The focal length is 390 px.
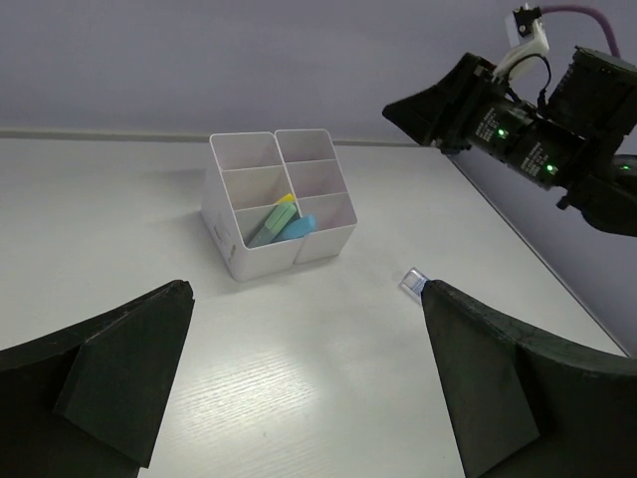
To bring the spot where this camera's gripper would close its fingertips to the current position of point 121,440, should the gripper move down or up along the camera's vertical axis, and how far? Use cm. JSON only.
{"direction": "down", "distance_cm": 3.5}

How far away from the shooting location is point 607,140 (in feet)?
1.05

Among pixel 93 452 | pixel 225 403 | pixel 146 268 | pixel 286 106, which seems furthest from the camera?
pixel 286 106

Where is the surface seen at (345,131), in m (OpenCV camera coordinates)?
(0.056, -0.255, 0.882)

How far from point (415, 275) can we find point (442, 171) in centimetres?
39.5

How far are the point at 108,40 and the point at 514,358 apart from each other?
2.180 ft

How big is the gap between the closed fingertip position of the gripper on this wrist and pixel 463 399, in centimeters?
6.7

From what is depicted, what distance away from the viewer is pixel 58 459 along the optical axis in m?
0.08

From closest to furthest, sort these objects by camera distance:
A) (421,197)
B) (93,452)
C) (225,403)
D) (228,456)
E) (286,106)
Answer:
(93,452)
(228,456)
(225,403)
(286,106)
(421,197)

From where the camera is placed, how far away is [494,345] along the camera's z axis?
90 mm

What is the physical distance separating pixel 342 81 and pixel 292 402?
60.9 cm

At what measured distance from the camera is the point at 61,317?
1.368 ft

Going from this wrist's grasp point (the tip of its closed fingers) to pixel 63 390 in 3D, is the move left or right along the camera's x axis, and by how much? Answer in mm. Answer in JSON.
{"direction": "left", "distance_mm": 46}

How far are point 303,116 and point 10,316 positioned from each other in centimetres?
59.7

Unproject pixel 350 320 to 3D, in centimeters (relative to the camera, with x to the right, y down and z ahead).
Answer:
(4.1, 10.6, 54.5)

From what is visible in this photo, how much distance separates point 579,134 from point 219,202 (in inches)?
15.66

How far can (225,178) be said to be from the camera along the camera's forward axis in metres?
0.50

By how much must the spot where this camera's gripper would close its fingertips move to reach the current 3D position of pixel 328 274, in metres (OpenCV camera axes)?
(0.017, 0.029, 0.440)

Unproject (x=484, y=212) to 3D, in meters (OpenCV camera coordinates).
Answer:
(0.364, -0.071, 0.868)

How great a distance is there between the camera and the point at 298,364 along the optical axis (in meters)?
0.47

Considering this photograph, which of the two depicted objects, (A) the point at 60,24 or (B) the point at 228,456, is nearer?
(B) the point at 228,456

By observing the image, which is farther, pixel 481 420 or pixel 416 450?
pixel 416 450

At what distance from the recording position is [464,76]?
14.52 inches

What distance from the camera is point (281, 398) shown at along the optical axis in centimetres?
43.9

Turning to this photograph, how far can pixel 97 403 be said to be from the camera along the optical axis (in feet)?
0.29

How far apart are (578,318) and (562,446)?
2.618ft

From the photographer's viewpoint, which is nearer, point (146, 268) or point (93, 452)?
point (93, 452)
